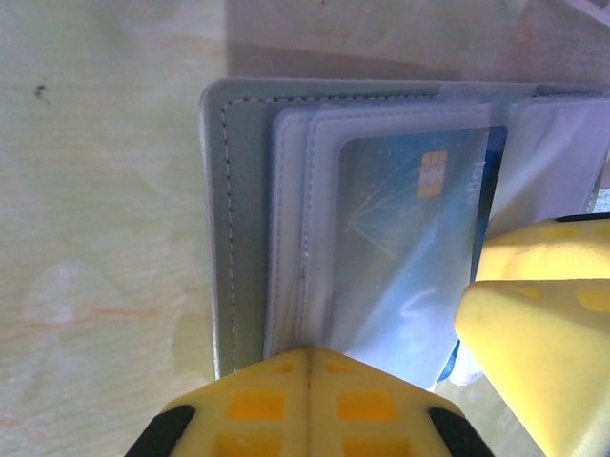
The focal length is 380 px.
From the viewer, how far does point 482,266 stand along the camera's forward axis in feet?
0.379

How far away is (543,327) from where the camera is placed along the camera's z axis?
76mm

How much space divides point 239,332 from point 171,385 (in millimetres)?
19

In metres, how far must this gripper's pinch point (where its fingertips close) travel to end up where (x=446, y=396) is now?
0.090

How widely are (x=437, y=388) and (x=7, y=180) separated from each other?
15.0 centimetres

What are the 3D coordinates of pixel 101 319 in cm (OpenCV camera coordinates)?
(-3.8, 1.7, 7.0)

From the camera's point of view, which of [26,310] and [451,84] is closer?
[26,310]

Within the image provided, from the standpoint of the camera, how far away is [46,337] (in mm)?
65

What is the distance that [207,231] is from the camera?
75mm

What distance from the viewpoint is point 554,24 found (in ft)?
0.364

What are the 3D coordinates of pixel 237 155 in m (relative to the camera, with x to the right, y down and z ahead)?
(-0.013, -0.014, 0.070)

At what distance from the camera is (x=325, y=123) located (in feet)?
0.230

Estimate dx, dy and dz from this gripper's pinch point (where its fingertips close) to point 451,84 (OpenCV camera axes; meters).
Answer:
(0.037, -0.067, 0.001)

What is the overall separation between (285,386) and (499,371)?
2.00 inches

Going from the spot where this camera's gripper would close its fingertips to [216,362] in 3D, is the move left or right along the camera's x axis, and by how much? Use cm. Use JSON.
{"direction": "left", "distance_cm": 2.1}

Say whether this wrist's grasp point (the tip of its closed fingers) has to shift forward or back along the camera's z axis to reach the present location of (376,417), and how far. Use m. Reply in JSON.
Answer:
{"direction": "back", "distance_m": 0.033}

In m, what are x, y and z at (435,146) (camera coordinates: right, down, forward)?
(0.030, -0.019, 0.087)

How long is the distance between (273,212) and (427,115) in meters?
0.041

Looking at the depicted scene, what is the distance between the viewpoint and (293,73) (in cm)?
7.3

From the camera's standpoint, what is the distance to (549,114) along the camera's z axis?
112mm

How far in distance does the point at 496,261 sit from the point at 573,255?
0.064ft

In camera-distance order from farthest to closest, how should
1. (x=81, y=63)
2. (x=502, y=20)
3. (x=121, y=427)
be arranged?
1. (x=502, y=20)
2. (x=121, y=427)
3. (x=81, y=63)

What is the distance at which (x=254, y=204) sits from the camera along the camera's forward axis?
0.244ft

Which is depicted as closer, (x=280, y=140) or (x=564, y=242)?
(x=280, y=140)

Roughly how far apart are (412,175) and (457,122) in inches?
0.68

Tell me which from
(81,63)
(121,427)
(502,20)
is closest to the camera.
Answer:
(81,63)
